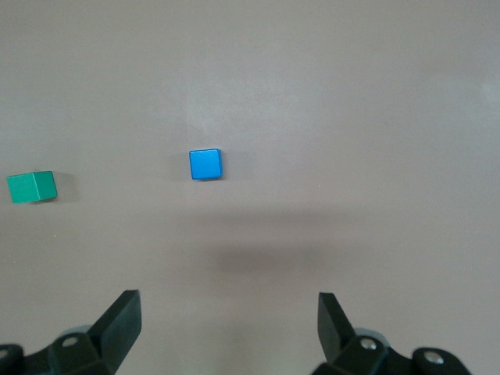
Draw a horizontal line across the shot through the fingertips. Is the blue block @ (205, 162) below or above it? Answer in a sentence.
In the shot, the blue block @ (205, 162) is above the fingertips.

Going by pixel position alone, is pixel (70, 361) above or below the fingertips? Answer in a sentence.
In the picture, pixel (70, 361) is below the fingertips.

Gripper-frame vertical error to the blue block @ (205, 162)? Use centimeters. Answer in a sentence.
For the arm to point straight at the blue block @ (205, 162), its up/down shift in the tool frame is 6.4 centimetres up.

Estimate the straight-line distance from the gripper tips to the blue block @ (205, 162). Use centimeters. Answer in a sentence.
From the end effector fingertips to the blue block @ (205, 162) it is 37.7 centimetres.

